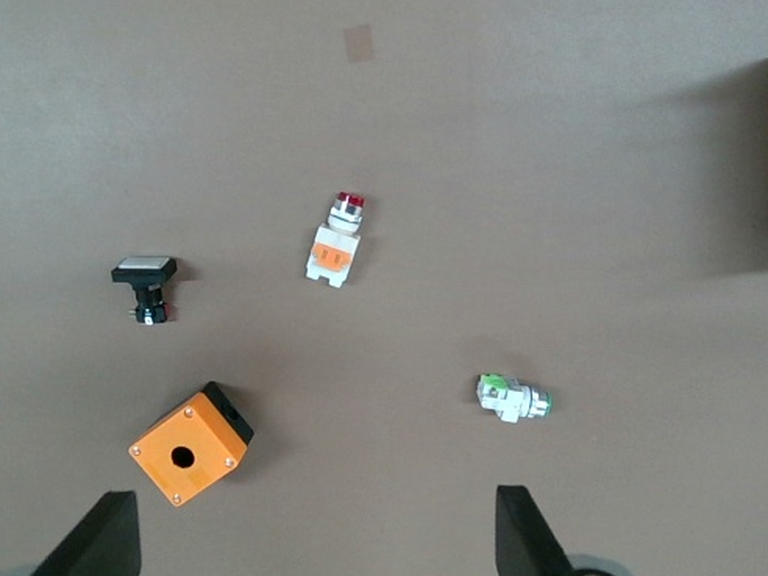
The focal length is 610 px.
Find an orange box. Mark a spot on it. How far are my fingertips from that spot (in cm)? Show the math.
Where the fingertips would meet: at (321, 502), depth ≈ 16.4 cm
Orange box: at (195, 445), depth ≈ 53.8 cm
Ahead = object depth - fingertip depth = 53.8 - 16.4 = 37.4 cm
Right of the fingertips ≈ -13.5 cm
Down from the fingertips ≈ 9.1 cm
Total distance = √(ahead² + right² + down²) = √(37.4² + (-13.5)² + 9.1²) = 40.8 cm
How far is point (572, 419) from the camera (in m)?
0.576
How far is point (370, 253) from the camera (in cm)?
55.6
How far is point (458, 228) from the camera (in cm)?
54.6
